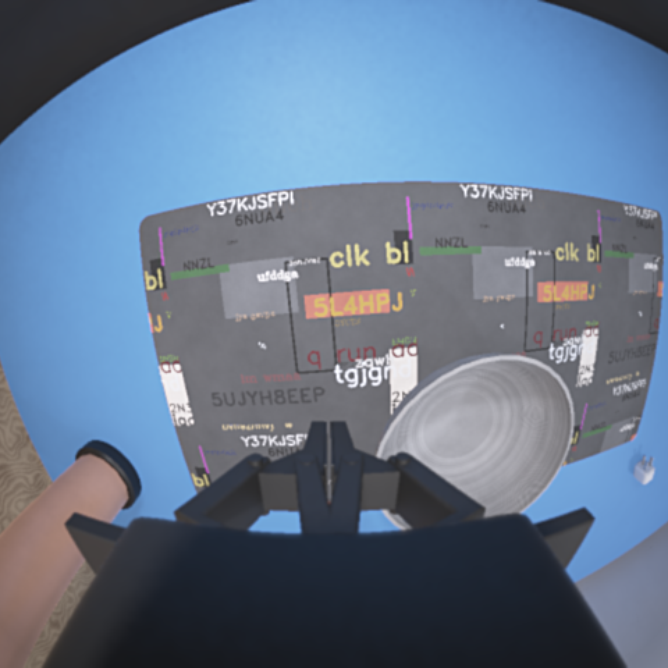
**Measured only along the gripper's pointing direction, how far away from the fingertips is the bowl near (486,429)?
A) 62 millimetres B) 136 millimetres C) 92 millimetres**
B) 136 millimetres

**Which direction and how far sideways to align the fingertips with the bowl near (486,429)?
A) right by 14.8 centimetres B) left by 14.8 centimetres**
A) right by 14.8 centimetres

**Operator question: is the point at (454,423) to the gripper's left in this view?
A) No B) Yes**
A) No

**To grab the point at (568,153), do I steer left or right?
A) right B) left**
A) right

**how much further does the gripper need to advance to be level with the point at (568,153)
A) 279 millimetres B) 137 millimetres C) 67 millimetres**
B) 137 millimetres

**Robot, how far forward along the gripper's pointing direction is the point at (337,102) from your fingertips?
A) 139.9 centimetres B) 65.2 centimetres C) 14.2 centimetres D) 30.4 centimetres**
C) 14.2 centimetres

